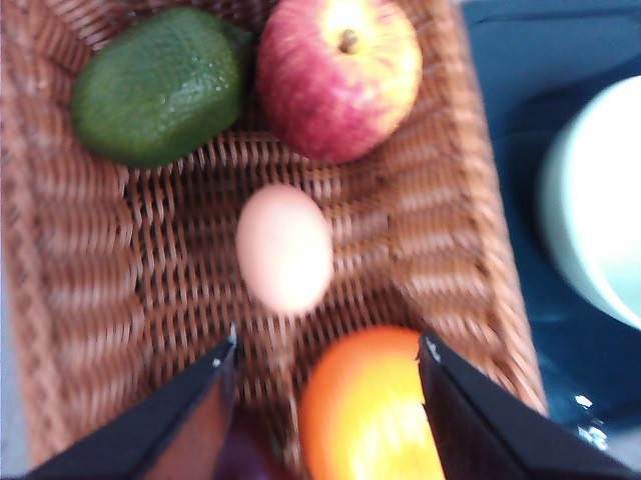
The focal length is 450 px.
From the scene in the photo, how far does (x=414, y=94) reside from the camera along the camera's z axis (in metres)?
0.193

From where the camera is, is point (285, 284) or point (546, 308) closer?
point (285, 284)

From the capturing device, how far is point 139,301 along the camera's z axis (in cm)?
21.7

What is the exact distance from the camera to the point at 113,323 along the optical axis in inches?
7.73

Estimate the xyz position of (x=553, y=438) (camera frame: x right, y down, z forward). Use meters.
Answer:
(0.037, 0.034, 0.078)

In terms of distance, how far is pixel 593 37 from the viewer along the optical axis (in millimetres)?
296

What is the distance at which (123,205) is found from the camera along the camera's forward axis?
8.49 inches

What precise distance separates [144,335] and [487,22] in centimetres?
26.2

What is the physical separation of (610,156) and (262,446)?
253mm

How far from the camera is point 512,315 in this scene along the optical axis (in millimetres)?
200

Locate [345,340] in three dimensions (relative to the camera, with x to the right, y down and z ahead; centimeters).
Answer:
(0.5, 4.7, 20.9)

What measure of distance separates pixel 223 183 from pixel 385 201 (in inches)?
3.36

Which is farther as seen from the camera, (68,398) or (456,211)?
(456,211)

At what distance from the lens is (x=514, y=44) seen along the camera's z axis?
11.09 inches

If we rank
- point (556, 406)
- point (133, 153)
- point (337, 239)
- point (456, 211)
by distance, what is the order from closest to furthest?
1. point (133, 153)
2. point (456, 211)
3. point (337, 239)
4. point (556, 406)

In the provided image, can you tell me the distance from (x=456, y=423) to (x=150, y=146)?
155 mm

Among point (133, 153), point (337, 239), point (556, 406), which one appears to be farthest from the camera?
point (556, 406)

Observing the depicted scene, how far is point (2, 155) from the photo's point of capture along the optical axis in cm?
16.4

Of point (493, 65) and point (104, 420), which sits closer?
point (104, 420)

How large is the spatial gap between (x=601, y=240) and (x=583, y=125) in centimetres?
9.0

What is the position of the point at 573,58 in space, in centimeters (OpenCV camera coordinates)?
(15.2, -11.5, 29.1)

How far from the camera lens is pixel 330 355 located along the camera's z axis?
0.664 feet

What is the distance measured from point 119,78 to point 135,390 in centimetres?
13.2
